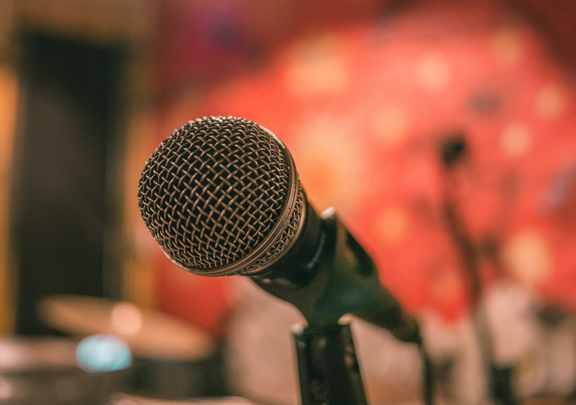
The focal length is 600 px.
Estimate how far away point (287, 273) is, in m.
0.223
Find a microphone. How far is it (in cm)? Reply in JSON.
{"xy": [258, 225], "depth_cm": 20.9}
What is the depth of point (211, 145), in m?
0.209
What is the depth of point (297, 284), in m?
0.226
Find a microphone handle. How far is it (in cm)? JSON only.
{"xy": [342, 286], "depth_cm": 22.7}
